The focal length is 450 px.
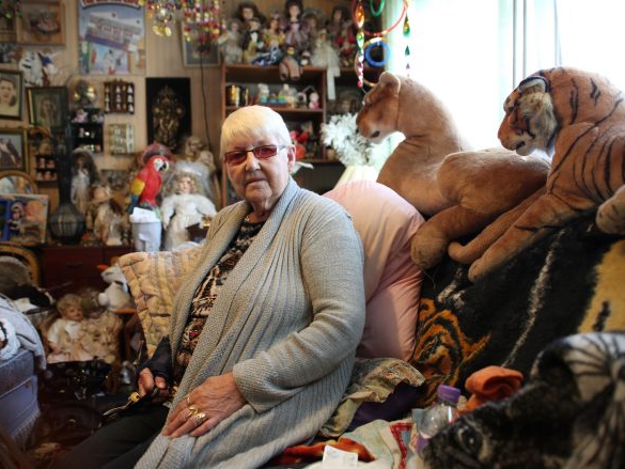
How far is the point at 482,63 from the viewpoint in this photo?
216 centimetres

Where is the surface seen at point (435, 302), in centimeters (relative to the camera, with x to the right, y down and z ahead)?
(33, 18, 122)

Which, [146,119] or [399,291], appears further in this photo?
[146,119]

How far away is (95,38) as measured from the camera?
10.6 ft

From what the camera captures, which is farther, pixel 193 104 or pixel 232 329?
pixel 193 104

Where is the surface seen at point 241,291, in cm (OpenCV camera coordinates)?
(-17, 14, 111)

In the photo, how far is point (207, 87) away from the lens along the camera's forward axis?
133 inches

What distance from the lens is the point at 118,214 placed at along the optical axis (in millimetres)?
3094

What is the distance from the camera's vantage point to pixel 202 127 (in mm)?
3391

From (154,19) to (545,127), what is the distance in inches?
122

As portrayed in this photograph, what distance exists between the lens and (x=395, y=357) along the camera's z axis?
1248 millimetres

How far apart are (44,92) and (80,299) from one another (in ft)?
5.42

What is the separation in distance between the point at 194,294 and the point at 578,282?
36.4 inches

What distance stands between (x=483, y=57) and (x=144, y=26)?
244 centimetres

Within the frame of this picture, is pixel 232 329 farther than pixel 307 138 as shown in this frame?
No

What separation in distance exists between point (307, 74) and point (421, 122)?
6.25 ft

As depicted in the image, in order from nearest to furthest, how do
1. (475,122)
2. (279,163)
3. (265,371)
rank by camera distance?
1. (265,371)
2. (279,163)
3. (475,122)

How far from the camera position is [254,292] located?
1090 mm

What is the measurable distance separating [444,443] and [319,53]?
9.57 feet

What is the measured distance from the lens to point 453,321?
1.11 meters

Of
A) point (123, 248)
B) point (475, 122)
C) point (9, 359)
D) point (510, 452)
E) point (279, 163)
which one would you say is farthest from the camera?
point (123, 248)

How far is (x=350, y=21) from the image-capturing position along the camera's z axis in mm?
3305

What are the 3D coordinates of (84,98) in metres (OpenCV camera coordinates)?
(-1.64, -0.98, 3.20)
